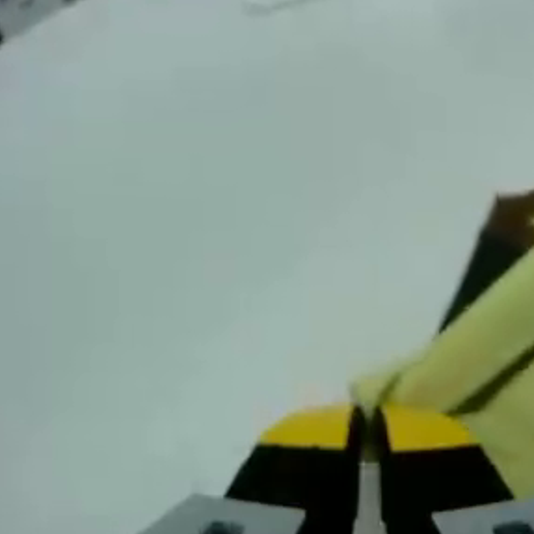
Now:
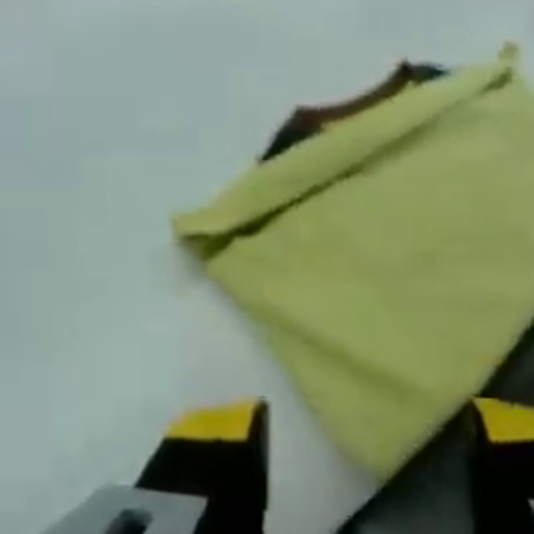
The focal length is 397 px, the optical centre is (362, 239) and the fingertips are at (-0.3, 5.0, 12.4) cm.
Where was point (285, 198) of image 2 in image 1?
[518, 352]
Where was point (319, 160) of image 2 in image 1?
out of view
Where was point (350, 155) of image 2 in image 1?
out of view
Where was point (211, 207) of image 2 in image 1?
[427, 378]
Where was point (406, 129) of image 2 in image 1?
out of view
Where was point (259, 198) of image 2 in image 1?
[487, 357]
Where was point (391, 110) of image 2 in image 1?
out of view
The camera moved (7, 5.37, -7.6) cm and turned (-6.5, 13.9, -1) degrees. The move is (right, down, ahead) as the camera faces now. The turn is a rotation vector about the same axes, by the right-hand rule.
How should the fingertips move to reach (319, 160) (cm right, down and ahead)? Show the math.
In image 1: out of view, so can't triangulate
Depth ≈ 24.9 cm
Right of the camera = (x − centre x) × depth / focal length = (319 − 362) × 24.9 / 397 = -2.7 cm
Down from the camera = (y − centre y) × depth / focal length = (160 − 239) × 24.9 / 397 = -5.0 cm
Offset = (right, down, depth) − fingertips = (-2.7, -5.0, 24.9) − (-0.3, 5.0, 12.4) = (-2.4, -10.0, 12.5) cm
Would the fingertips close on that exact spot? no
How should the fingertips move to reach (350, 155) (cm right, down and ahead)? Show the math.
In image 1: out of view, so can't triangulate
Depth ≈ 25.9 cm
Right of the camera = (x − centre x) × depth / focal length = (350 − 362) × 25.9 / 397 = -0.8 cm
Down from the camera = (y − centre y) × depth / focal length = (155 − 239) × 25.9 / 397 = -5.5 cm
Offset = (right, down, depth) − fingertips = (-0.8, -5.5, 25.9) − (-0.3, 5.0, 12.4) = (-0.5, -10.5, 13.5) cm
Would the fingertips close on that exact spot? no
